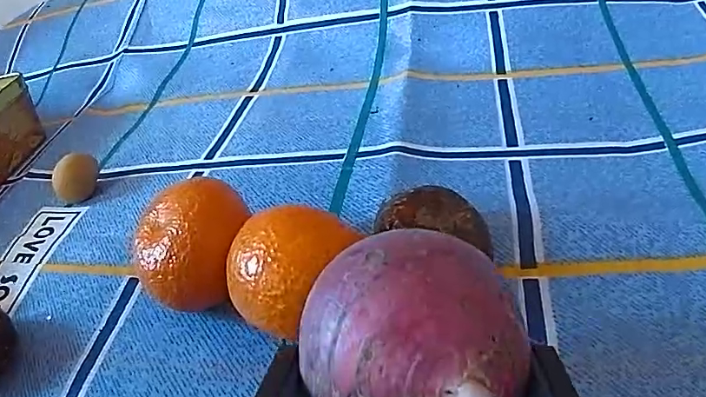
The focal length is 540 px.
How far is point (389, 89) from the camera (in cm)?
29.9
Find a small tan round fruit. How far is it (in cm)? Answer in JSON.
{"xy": [75, 174], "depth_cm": 23.7}
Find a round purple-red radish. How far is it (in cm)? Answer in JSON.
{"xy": [413, 342], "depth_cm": 9.2}
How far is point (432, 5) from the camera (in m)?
0.353
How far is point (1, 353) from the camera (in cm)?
15.3
